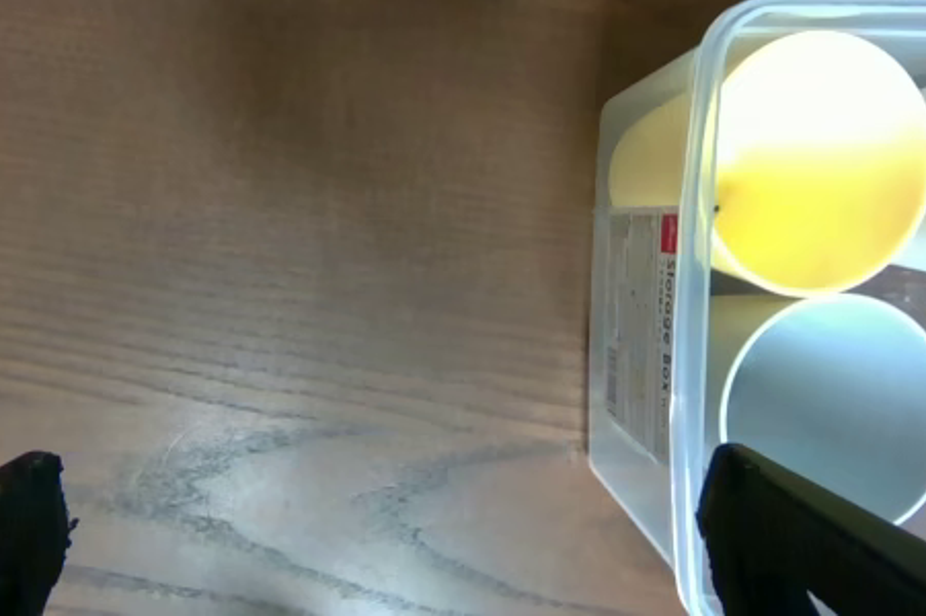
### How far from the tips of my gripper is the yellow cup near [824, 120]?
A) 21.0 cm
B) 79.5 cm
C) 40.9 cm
A

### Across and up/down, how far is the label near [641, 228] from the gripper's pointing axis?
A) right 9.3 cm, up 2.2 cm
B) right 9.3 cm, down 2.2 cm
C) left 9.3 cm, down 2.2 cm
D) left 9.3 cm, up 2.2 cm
B

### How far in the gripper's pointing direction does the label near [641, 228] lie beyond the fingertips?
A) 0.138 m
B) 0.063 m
A

